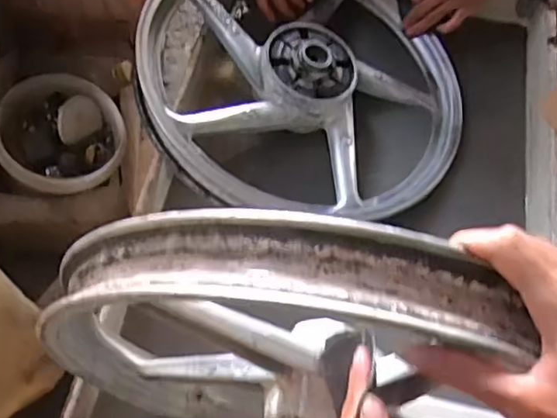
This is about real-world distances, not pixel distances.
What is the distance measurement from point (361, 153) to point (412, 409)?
454mm

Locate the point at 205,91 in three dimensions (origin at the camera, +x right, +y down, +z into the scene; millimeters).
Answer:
(-109, -174, 912)

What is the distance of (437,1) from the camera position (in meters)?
0.832

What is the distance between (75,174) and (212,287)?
0.452 meters

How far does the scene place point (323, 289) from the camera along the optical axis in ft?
1.010

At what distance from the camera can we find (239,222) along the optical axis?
1.086 ft

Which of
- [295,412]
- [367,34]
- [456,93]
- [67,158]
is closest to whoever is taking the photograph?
[295,412]

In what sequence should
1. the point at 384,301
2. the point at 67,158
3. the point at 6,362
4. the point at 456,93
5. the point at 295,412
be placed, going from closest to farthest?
1. the point at 384,301
2. the point at 295,412
3. the point at 6,362
4. the point at 67,158
5. the point at 456,93

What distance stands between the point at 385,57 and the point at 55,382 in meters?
0.634

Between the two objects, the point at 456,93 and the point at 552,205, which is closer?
the point at 552,205

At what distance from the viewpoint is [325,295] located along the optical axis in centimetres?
30.5

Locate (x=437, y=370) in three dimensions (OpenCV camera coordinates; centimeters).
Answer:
(7.8, 7.9, 30.0)

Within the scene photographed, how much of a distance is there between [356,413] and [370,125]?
1.773 feet

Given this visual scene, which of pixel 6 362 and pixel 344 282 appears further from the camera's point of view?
pixel 6 362

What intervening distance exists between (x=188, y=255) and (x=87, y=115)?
0.468m

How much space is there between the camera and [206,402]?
64.8cm

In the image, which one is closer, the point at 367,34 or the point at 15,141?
the point at 15,141

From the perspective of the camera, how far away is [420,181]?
778mm

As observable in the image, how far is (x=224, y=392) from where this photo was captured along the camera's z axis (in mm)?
655

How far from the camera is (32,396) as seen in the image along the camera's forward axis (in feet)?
2.174

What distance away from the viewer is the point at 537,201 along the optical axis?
2.464 feet

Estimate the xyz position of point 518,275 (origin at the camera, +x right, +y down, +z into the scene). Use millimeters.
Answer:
(116, 32, 295)

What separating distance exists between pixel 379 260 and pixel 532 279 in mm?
73
